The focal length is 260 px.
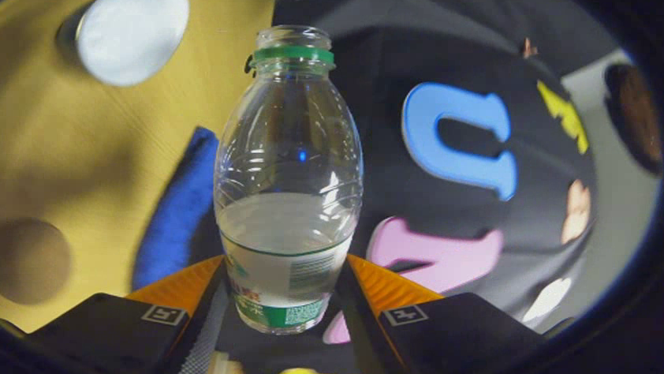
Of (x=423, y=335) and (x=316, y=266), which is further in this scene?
(x=316, y=266)

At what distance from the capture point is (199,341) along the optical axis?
62 mm

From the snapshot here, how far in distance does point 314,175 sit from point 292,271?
1.81 inches

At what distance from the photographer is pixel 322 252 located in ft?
0.323

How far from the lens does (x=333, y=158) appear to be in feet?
0.292

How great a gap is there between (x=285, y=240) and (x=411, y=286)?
63 mm

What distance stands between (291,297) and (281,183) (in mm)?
65

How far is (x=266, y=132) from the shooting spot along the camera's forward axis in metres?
0.082

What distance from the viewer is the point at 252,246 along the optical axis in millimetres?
92

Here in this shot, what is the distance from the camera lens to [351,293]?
11.0cm

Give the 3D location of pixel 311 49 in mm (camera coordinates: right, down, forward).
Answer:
(-6, -58, 82)

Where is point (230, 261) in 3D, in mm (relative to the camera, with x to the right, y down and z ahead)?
(-45, 40, 104)

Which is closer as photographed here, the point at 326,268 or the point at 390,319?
the point at 390,319

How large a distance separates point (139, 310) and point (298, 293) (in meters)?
0.070

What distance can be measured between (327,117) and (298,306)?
101mm

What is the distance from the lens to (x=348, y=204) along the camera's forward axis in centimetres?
9.8

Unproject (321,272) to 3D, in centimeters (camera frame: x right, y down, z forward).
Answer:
(-0.3, 4.3, 10.6)

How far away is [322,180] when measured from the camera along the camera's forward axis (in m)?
0.089

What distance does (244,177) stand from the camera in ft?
0.280

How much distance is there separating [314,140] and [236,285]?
8.7 cm
